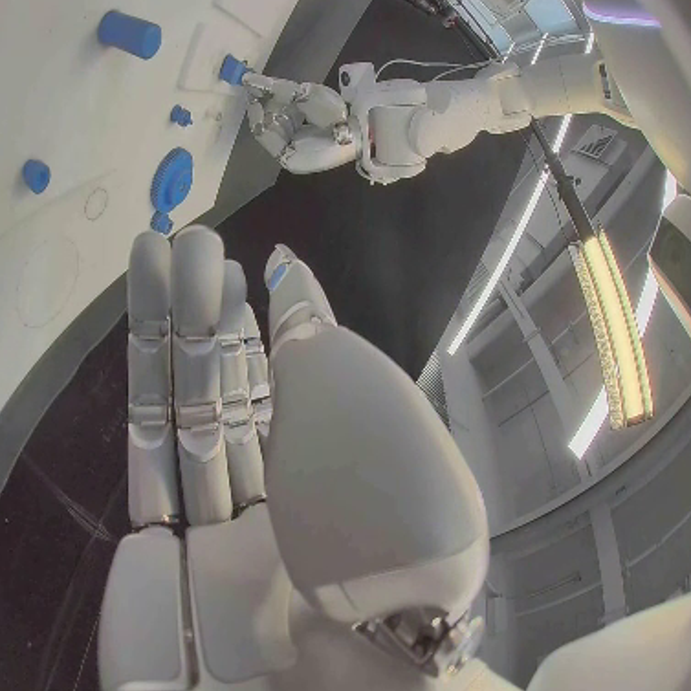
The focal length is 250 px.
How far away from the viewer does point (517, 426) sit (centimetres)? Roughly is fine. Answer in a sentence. Point (517, 426) has a depth from the camera of 227 cm.
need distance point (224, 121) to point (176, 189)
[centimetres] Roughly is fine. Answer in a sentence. The straight-line distance between point (224, 121) and point (176, 189) is 11 cm.
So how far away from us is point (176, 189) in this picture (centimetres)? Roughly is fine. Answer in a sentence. From the viewpoint of this photo, point (176, 189) is 20 cm away.
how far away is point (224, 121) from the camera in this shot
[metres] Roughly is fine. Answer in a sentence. Point (224, 121) lies at roughly 0.25 m from the camera.
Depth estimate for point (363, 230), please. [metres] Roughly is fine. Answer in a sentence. From the viewpoint of this photo, point (363, 230) is 1.14 m away.
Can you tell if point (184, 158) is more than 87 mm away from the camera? Yes.
